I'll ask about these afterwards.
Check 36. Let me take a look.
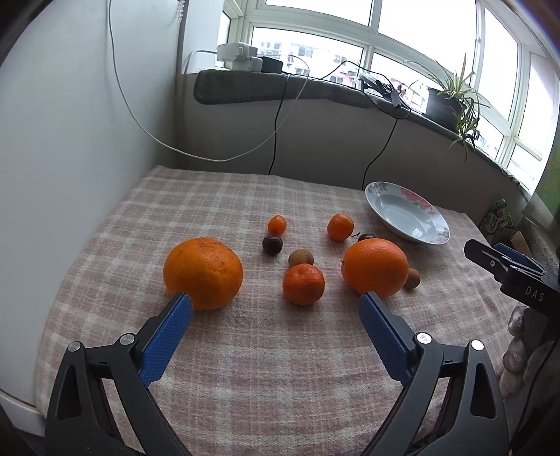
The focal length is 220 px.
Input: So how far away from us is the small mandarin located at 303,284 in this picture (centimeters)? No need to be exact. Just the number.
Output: 19
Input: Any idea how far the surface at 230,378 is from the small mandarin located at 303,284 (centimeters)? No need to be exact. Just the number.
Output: 11
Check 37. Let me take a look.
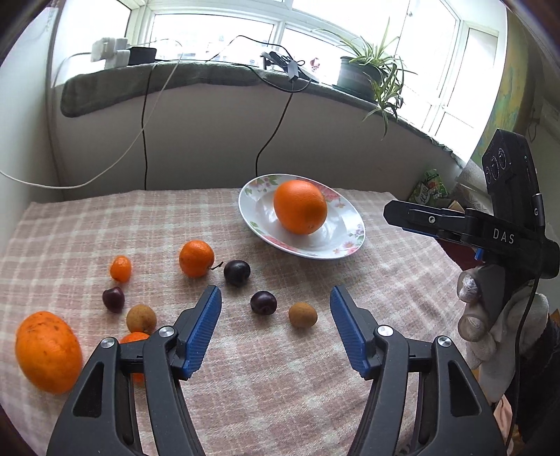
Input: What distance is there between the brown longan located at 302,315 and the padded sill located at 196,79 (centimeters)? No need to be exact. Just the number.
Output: 41
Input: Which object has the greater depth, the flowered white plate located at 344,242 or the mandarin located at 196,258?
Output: flowered white plate
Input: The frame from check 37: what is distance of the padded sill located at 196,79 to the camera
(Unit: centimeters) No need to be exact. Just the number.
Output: 30
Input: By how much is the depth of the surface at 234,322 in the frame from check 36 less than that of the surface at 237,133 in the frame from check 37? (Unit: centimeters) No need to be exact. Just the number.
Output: 22
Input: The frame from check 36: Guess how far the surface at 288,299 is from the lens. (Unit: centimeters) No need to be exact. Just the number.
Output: 20
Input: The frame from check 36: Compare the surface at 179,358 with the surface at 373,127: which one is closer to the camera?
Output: surface at 179,358
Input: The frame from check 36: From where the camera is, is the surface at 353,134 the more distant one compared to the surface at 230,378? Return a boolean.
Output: True
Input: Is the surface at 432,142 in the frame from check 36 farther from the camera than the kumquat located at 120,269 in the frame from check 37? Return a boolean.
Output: True
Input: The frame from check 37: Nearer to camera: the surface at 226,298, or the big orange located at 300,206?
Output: surface at 226,298
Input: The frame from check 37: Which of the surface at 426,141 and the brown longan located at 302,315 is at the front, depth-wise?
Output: brown longan located at 302,315
